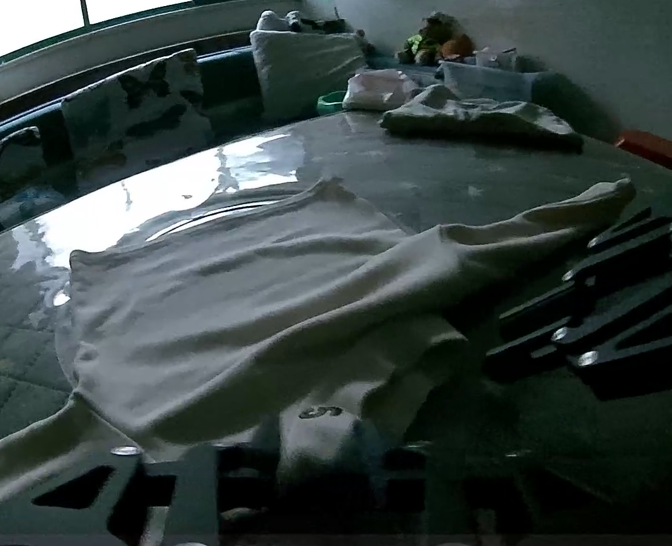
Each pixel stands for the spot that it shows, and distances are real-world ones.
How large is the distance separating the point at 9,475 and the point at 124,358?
0.355 ft

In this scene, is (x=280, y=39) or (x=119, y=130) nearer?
(x=119, y=130)

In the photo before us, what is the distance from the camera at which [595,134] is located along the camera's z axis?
152.8cm

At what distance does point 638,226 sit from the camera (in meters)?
0.176

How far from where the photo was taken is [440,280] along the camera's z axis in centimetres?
26.1

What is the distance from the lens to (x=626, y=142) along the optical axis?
1197mm

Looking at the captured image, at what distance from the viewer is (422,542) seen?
6.0cm

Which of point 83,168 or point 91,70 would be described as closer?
point 83,168

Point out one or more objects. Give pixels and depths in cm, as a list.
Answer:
- white shirt (222, 314): 29.7 cm

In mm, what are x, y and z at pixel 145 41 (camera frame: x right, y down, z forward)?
(-1053, -1338, 2145)

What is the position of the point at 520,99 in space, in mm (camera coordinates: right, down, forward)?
(701, -673, 1527)

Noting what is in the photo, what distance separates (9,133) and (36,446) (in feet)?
5.778

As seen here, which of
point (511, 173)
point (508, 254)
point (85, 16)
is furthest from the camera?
point (85, 16)

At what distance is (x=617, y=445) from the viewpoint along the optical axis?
0.185 meters

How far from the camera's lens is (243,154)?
0.597 metres

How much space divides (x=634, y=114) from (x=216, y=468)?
183.4cm

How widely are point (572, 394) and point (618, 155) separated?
50.1 centimetres

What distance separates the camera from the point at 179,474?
0.079m
